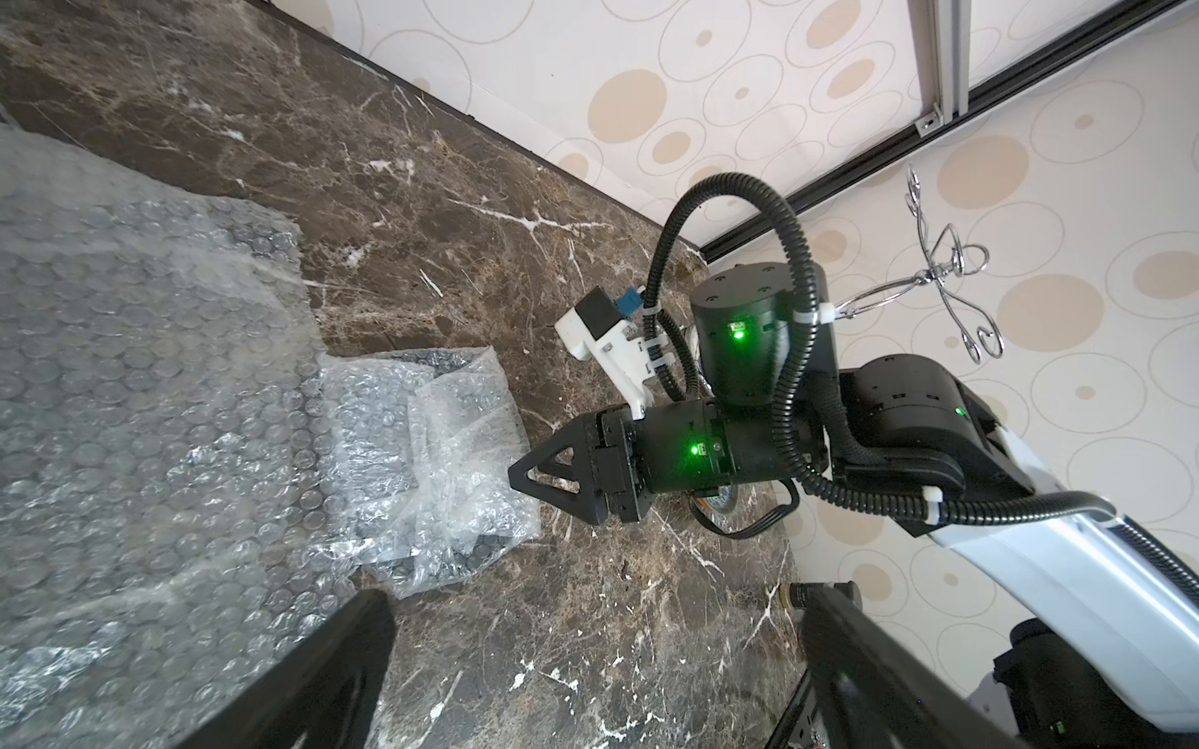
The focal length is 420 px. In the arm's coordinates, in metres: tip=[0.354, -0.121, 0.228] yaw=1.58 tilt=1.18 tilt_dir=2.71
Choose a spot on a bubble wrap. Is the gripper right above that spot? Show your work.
Bubble wrap: at (431, 510)
Going straight down, the gripper lands at: (304, 623)
Gap right in the picture: about 0.047 m
Gap up in the picture: about 0.059 m
Picture right, in the arm's axes = (cos(yaw), sin(yaw)) = (cos(1.58), sin(1.58)) = (-0.009, 1.000)
Picture up, in the arm's axes = (-sin(yaw), cos(yaw)) = (-1.000, -0.009)
Move = gap right * picture right + gap up * picture up = 0.047 * (-0.009, 1.000) + 0.059 * (-1.000, -0.009) = (-0.059, 0.046) m
Goal = tip + move = (0.354, -0.121) + (-0.059, 0.046) = (0.295, -0.075) m
Distance to move = sqrt((-0.059)^2 + 0.046^2) = 0.075 m
Lined up (within 0.02 m)? 0.075 >= 0.02, so no
